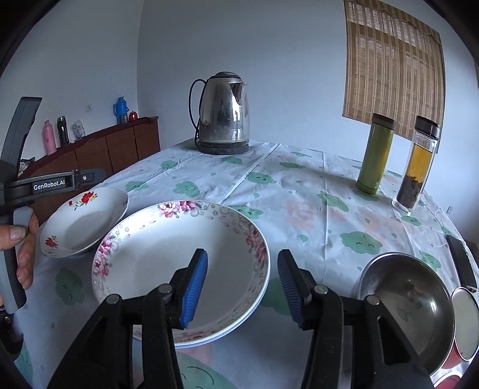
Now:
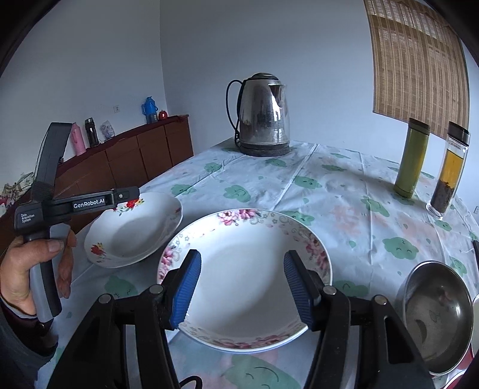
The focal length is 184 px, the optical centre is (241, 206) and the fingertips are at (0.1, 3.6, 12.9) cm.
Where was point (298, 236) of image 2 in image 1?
[238, 227]
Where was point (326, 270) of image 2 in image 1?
[264, 262]
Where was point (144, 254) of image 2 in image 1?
[88, 244]
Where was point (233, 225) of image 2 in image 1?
[174, 217]
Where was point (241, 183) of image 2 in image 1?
[193, 179]
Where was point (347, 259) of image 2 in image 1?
[296, 253]
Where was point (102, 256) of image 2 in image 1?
[54, 248]
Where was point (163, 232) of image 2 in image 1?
[110, 225]
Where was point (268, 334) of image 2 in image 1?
[195, 329]
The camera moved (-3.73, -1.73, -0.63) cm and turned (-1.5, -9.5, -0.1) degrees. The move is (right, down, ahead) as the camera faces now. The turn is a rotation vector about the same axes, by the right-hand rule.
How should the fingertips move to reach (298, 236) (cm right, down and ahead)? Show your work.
In image 1: (238, 227)
Lens distortion: too large to triangulate
Depth ≈ 20.8 cm
Right of the camera ≈ 6.7 cm
Down from the camera ≈ 3.6 cm
From the fingertips = (right, down, depth) - fingertips = (6.7, 3.6, 20.8) - (0.1, 3.6, 12.9) = (6.6, 0.0, 7.9) cm
Would closing now pinch that exact spot? no
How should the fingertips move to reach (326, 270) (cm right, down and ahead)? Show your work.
In image 1: (264, 262)
Lens distortion: too large to triangulate
Depth ≈ 15.3 cm
Right of the camera ≈ 8.0 cm
Down from the camera ≈ 6.1 cm
From the fingertips = (right, down, depth) - fingertips = (8.0, 6.1, 15.3) - (0.1, 3.6, 12.9) = (7.9, 2.5, 2.4) cm
Would closing now pinch that exact spot? no
